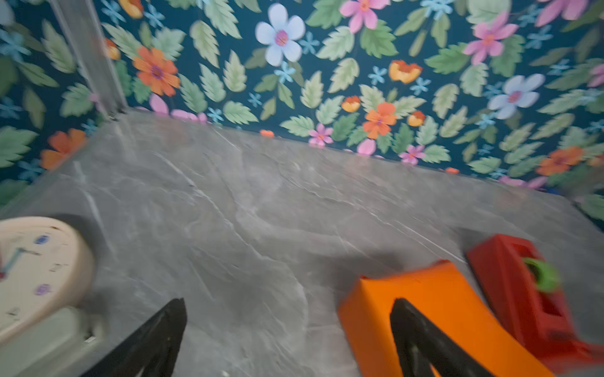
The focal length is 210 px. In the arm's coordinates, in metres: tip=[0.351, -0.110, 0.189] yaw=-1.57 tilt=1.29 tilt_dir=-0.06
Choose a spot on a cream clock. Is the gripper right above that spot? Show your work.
Cream clock: at (47, 263)
Spot straight below the gripper: (256, 373)
Gap right in the picture ≈ -0.225 m
Gap up in the picture ≈ 0.072 m
Picture right, in the arm's axes = (cos(yaw), sin(yaw)) = (cos(-1.57), sin(-1.57)) = (0.001, -1.000)
Picture up, in the arm's axes = (-sin(yaw), cos(yaw)) = (1.000, 0.001)
Move = gap right · picture right + gap up · picture up = -0.225 · (0.001, -1.000) + 0.072 · (1.000, 0.001) = (0.072, 0.225) m
Target = tip + move = (0.351, -0.110) + (0.072, 0.225) = (0.423, 0.115) m
Length of the move = √(0.072² + 0.225²) = 0.236 m
Lined up (within 0.02 m)? 0.236 ≥ 0.02, so no
